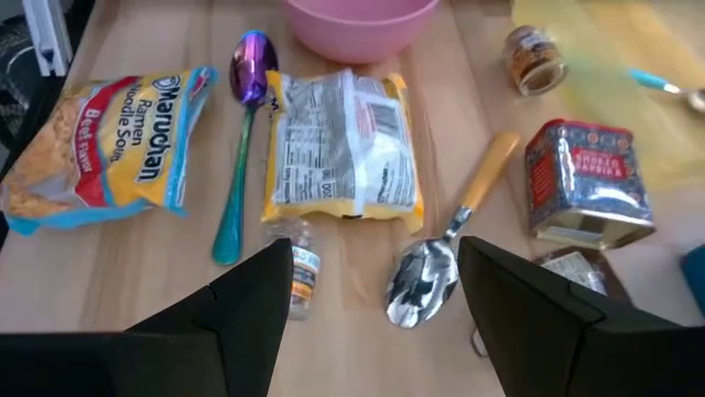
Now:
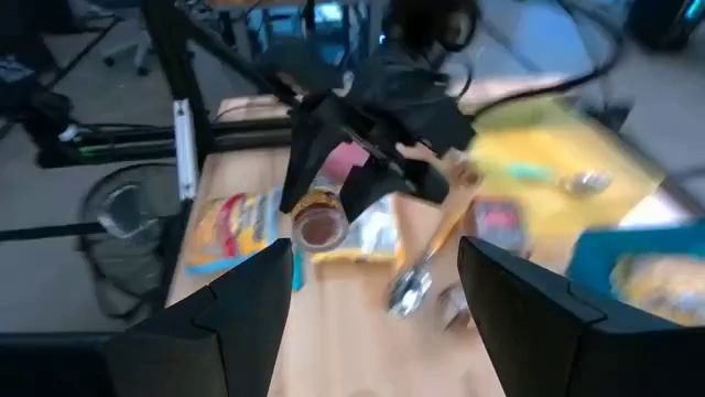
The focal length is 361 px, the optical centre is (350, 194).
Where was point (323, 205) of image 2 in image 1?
moved
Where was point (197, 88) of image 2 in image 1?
out of view
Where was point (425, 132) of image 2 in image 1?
moved
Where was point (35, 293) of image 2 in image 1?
out of view
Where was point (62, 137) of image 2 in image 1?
out of view
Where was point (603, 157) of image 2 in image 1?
out of view
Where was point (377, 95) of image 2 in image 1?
out of view
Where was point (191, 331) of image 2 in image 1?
on the gripper
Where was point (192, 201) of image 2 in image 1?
[60, 81]
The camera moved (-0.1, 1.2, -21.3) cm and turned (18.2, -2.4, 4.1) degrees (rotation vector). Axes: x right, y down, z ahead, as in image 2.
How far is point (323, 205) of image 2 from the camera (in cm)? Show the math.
In image 1: it moved, so can't triangulate
Depth by eye: about 25.7 cm
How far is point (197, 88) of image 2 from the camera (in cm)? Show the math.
In image 1: out of view, so can't triangulate
Depth by eye: about 55.1 cm
